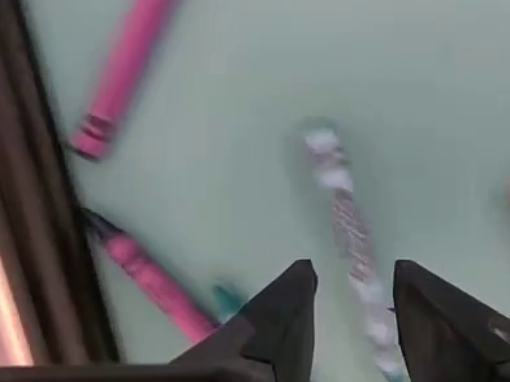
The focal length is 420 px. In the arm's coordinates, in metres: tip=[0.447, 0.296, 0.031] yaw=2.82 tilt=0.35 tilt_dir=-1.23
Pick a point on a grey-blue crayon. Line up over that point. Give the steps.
Grey-blue crayon: pixel (349, 235)
Spot straight below the gripper: (359, 270)
Error right in the picture ≈ -0.003 m
Error up in the picture ≈ 0.010 m
Picture right, in the arm's axes = (cos(yaw), sin(yaw)) = (cos(2.82), sin(2.82)) = (-0.949, 0.316)
Picture up, in the arm's axes = (-sin(yaw), cos(yaw)) = (-0.316, -0.949)
Move = error right * picture right + error up * picture up = -0.003 * (-0.949, 0.316) + 0.010 * (-0.316, -0.949) = (0.000, -0.010) m
Goal = tip + move = (0.447, 0.296) + (0.000, -0.010) = (0.447, 0.286) m
Length of the move = sqrt(0.000^2 + (-0.010)^2) = 0.010 m
Lined up already (within 0.02 m)? 0.010 < 0.02, so yes
